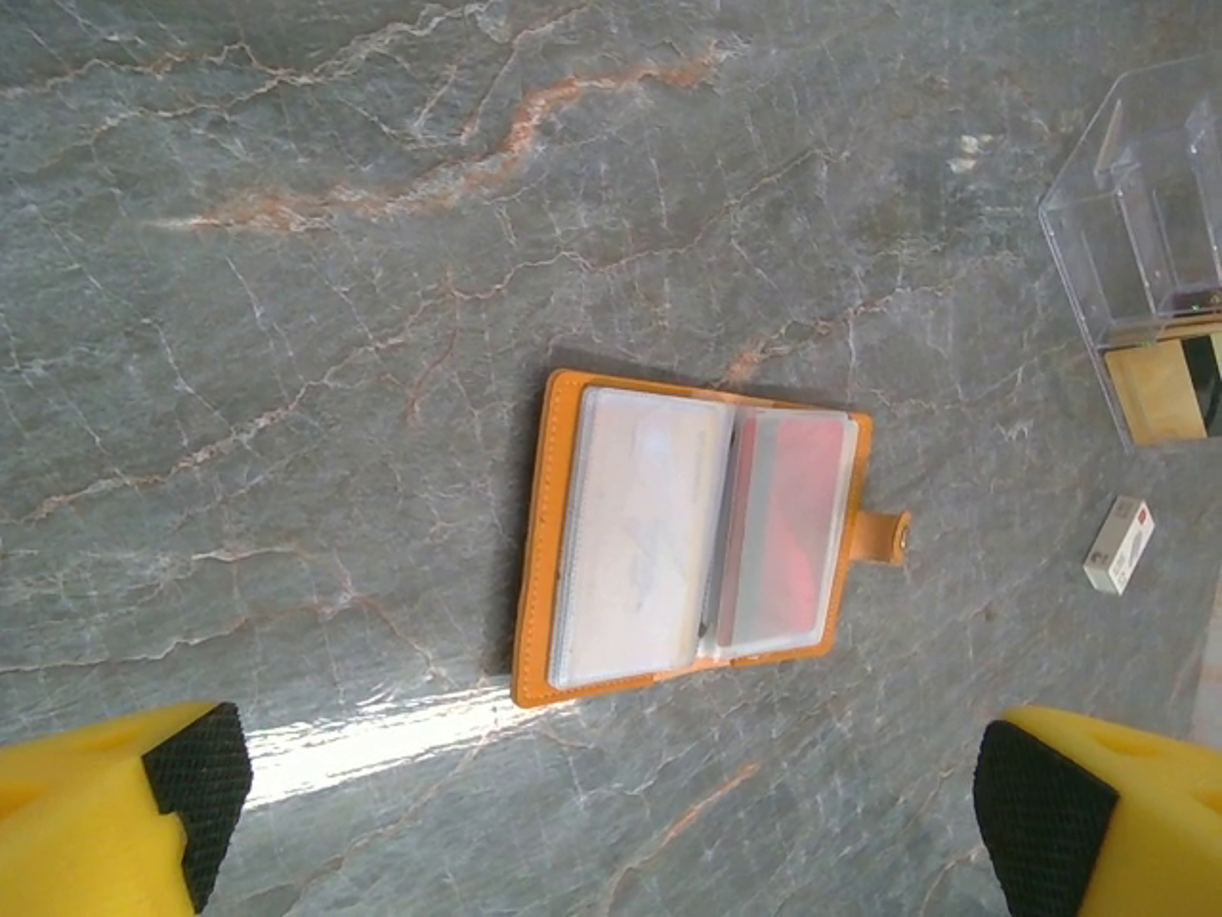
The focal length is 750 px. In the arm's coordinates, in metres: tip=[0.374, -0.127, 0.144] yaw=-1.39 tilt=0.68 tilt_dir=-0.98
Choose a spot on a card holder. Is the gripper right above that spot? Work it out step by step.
Card holder: at (694, 539)
Spot straight below the gripper: (320, 520)
Error right in the image ≈ 0.120 m
Error up in the image ≈ -0.025 m
Image right, in the arm's axes = (cos(yaw), sin(yaw)) = (cos(-1.39), sin(-1.39)) = (0.180, -0.984)
Image up, in the arm's axes = (-sin(yaw), cos(yaw)) = (0.984, 0.180)
Move = error right * image right + error up * image up = 0.120 * (0.180, -0.984) + (-0.025) * (0.984, 0.180) = (-0.003, -0.123) m
Goal = tip + move = (0.374, -0.127) + (-0.003, -0.123) = (0.371, -0.250) m
Length of the move = sqrt((-0.003)^2 + (-0.123)^2) = 0.123 m
Lined up (within 0.02 m)? 0.123 >= 0.02, so no
